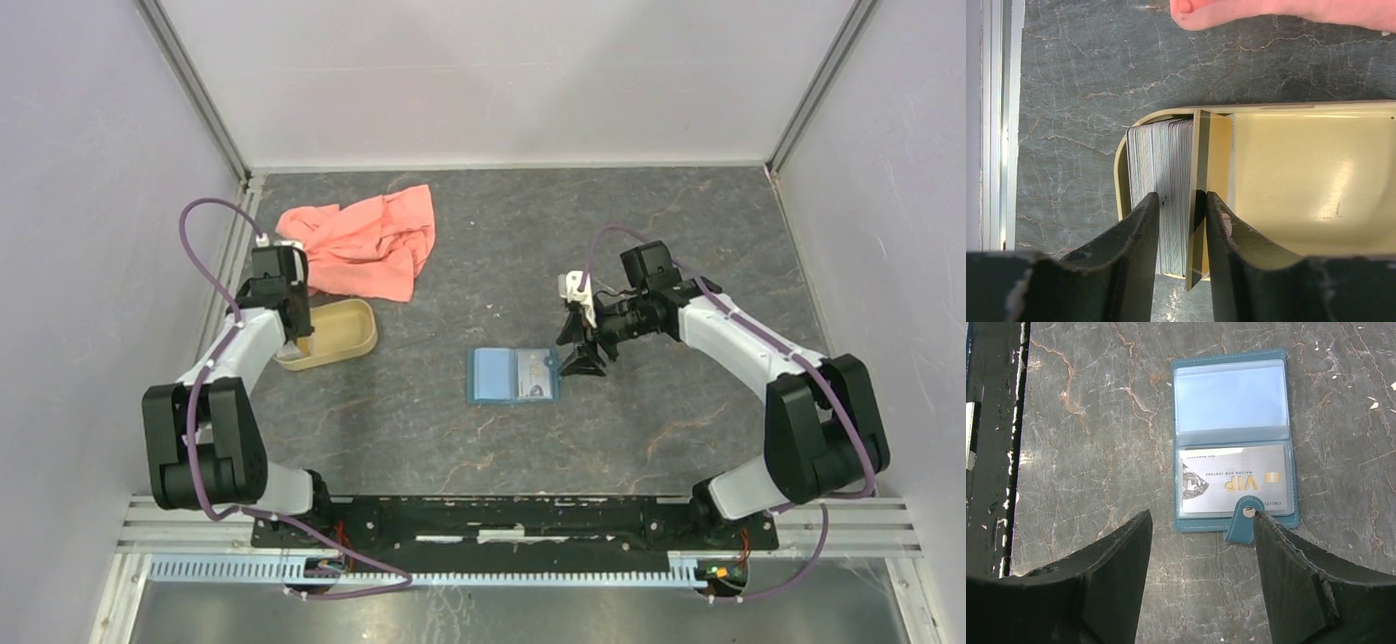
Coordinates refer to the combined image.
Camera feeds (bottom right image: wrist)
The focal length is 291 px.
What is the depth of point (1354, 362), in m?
0.256
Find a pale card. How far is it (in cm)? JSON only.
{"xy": [1233, 480], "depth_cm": 24.1}
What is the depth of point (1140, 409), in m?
0.273
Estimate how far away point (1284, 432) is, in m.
0.241
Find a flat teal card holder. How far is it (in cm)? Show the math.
Location: (1230, 392)
Opposite edges: (1224, 355), (1239, 543)
Size in pixels = sqrt((1239 - 1224)^2 + (543 - 355)^2) = 189 px
Real size: about 16.7 cm
Depth = focal length * real size / size in pixels = 291 * 16.7 / 189 = 25.7 cm
